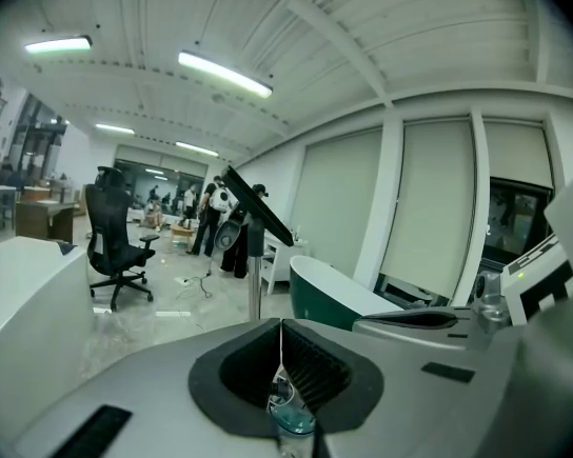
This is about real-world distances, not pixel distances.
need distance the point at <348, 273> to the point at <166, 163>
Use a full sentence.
The segment joining the point at <348, 273> and the point at <166, 163> has a length of 5.65 m.
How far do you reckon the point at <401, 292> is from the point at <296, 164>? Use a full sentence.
The straight-line distance between the point at <401, 292> and the point at <296, 164> is 2.68 m.
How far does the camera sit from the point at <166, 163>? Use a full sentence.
The image puts the point at <166, 163> at a depth of 4.08 m.
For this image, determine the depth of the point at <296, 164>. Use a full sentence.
From the viewpoint of this photo, the point at <296, 164> is 2.91 m away.
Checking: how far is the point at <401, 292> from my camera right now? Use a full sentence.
Relative to the camera, the point at <401, 292> sits at a depth of 1.73 m.
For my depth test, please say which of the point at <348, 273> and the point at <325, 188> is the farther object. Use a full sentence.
From the camera's viewpoint, the farther of the point at <348, 273> and the point at <325, 188> is the point at <325, 188>.
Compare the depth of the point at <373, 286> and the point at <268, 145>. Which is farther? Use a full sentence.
Between the point at <373, 286> and the point at <268, 145>, the object deeper in the scene is the point at <268, 145>.
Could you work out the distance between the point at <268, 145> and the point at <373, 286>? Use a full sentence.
The straight-line distance between the point at <268, 145> and the point at <373, 286> is 3.64 m.
